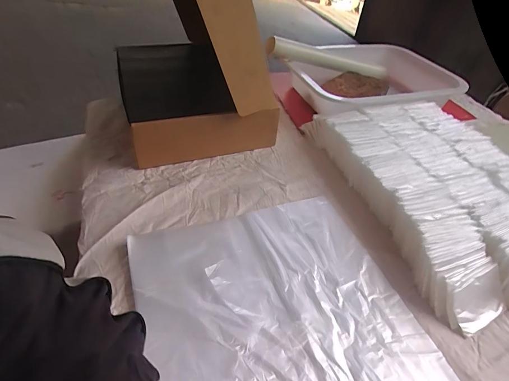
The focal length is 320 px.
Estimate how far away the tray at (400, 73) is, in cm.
75.3
